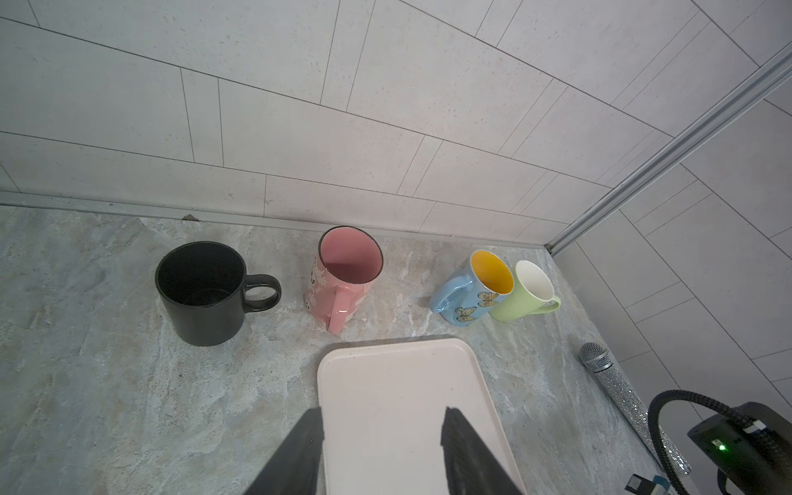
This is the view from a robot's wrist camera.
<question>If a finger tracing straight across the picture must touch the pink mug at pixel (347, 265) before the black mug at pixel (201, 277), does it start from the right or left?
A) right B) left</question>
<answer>A) right</answer>
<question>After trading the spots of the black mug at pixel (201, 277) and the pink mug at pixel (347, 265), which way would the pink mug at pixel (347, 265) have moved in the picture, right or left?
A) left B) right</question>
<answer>A) left</answer>
